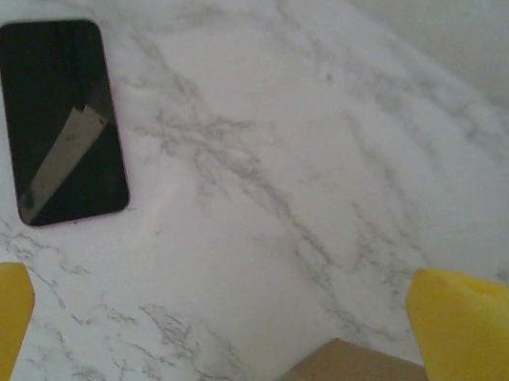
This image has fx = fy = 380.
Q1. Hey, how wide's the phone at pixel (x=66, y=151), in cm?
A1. 7.0cm

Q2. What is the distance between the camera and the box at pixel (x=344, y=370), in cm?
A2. 22.6cm

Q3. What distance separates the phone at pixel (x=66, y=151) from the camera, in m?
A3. 0.253m

